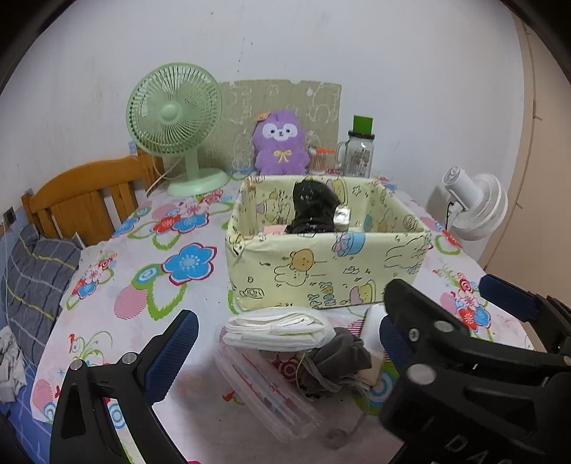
Please tell me the depth of point [419, 107] as seen from the camera. A rough figure will do. Roughly 54 cm.
Please tell me the depth of point [294, 94] as seen from the camera. A rough figure will do. Roughly 52 cm.
Please tell me the depth of point [337, 104] as seen from the camera. A rough figure will do. Roughly 54 cm.
